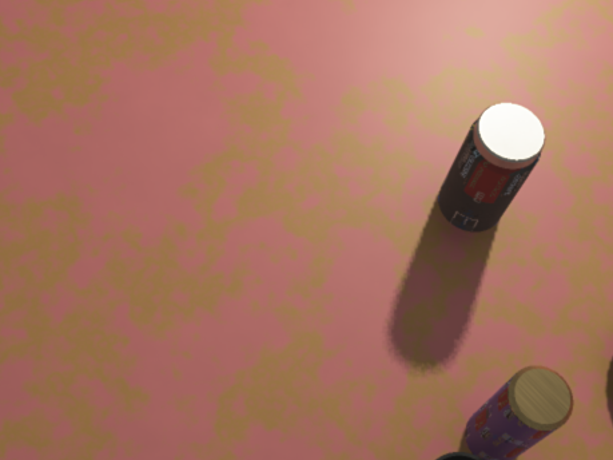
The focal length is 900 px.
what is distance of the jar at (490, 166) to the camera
32.0 in
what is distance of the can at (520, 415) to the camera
27.5 in
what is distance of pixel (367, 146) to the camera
37.5 in
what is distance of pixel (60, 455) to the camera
30.5 in
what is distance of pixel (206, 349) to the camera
32.8 in
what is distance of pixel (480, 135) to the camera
31.7 in
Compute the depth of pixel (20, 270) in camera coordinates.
33.3 in
